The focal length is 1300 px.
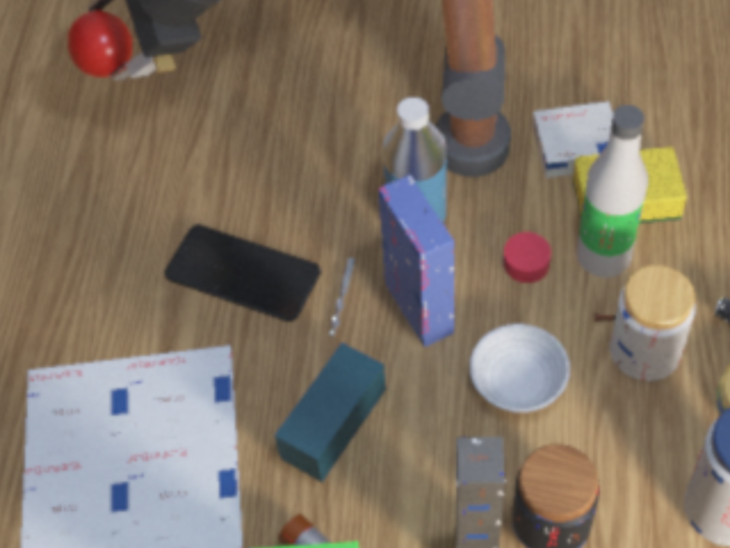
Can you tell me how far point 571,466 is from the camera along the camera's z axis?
3.806 ft

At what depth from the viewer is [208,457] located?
1.295 metres

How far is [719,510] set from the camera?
1154 millimetres

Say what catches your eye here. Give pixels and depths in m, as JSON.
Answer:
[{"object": "block", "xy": [331, 412], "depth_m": 1.254}, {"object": "box", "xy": [480, 503], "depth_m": 1.077}]

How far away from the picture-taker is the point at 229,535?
124.9 cm

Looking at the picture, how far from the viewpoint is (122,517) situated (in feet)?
4.153

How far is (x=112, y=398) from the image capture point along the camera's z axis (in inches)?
52.66

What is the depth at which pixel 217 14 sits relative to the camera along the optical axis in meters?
1.627

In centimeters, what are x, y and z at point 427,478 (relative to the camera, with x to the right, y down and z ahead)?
(6.2, 20.0, 127.0)

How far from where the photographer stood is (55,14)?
1.641m
